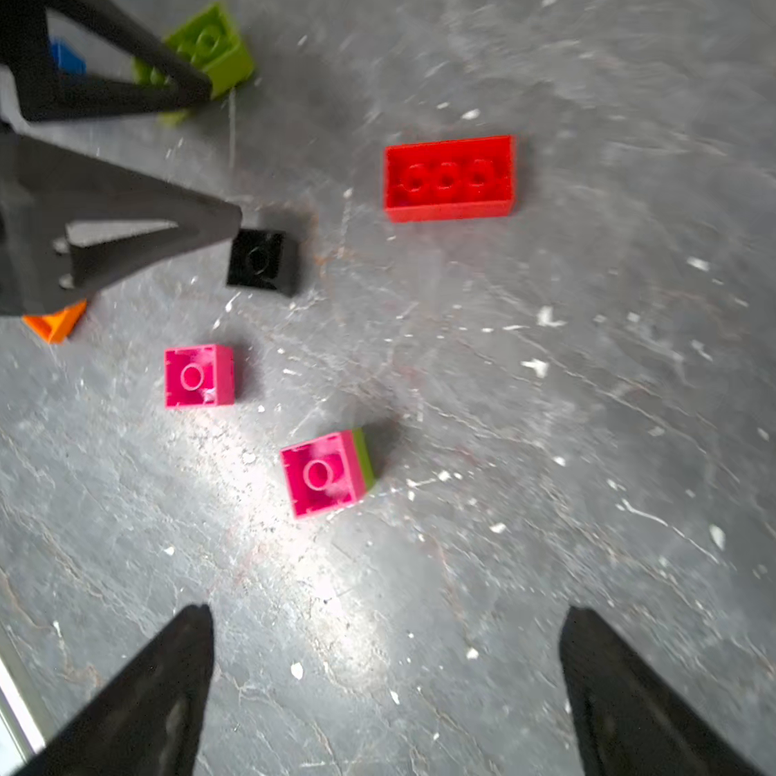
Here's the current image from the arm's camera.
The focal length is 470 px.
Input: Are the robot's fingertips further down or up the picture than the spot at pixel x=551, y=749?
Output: The robot's fingertips are further up in the picture.
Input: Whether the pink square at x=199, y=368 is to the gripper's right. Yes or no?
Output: no
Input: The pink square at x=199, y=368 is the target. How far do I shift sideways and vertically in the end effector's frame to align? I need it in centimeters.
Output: Shift 10.9 cm to the left and 2.8 cm down.
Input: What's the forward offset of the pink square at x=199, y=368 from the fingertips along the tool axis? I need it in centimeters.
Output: Estimated 16.2 cm.
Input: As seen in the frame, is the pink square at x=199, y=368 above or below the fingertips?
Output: The pink square at x=199, y=368 appears above the fingertips in the frame.
